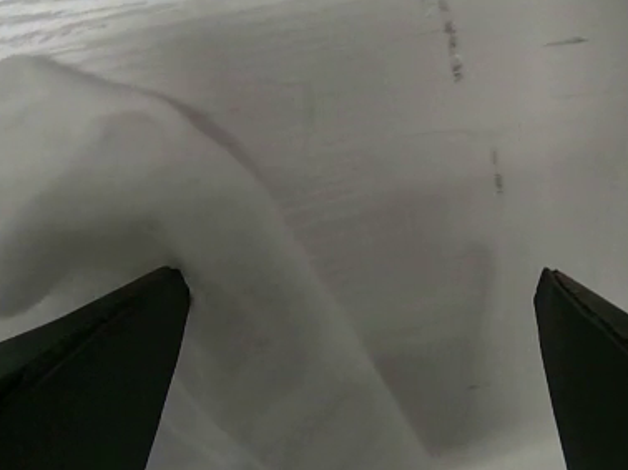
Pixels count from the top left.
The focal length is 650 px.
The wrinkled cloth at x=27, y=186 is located seventy-five millimetres from the end effector's fingertips.
